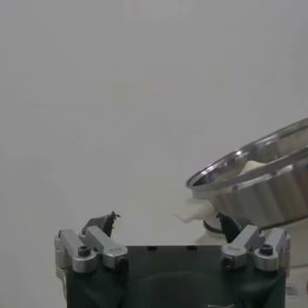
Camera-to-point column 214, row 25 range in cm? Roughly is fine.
78 centimeters
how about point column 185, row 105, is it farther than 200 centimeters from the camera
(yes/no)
No
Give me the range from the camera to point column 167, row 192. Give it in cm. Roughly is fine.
70 centimeters
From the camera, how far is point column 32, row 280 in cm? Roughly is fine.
63 centimeters
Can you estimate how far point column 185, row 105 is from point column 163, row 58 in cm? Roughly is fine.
13 centimeters
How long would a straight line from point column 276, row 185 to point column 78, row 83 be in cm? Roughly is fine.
53 centimeters
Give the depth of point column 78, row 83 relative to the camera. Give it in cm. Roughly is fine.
68 centimeters
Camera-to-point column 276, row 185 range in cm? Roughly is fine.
31 centimeters
